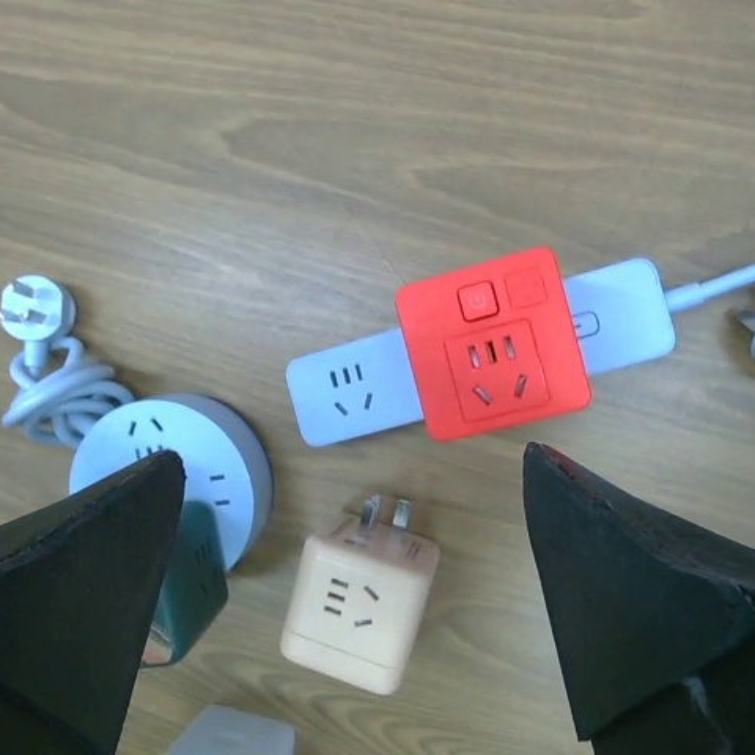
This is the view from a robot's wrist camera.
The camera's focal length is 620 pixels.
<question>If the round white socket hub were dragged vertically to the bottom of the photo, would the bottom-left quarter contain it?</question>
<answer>yes</answer>
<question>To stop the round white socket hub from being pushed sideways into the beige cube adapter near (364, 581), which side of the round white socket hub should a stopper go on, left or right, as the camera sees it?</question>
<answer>right</answer>
